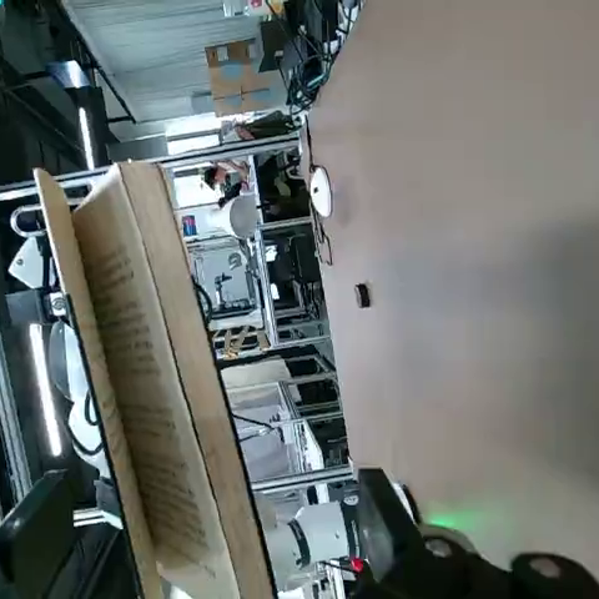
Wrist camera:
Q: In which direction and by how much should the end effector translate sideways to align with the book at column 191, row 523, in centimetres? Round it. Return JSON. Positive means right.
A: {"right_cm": -1}
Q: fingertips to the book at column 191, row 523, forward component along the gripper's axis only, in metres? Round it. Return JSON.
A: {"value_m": 0.02}
